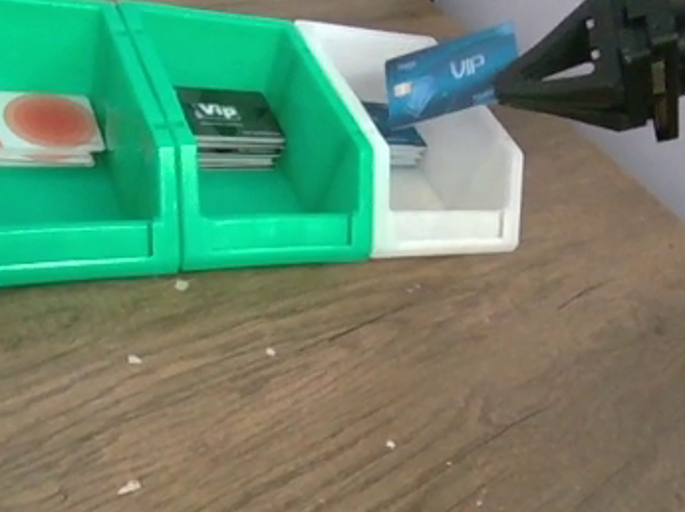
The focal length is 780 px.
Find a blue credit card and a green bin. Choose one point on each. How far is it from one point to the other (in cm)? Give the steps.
Blue credit card: at (449, 74), depth ≈ 48.1 cm
Green bin: at (255, 231), depth ≈ 44.1 cm
Gap across the image ≈ 15.3 cm
Depth gap = 48.1 − 44.1 = 4.0 cm
Distance = √(gap across the image² + depth gap²) = √(15.3² + 4.0²) = 15.8 cm
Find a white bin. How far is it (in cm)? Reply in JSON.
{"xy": [447, 221], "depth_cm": 51.4}
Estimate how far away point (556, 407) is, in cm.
50.2
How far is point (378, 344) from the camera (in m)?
0.479
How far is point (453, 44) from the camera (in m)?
0.486
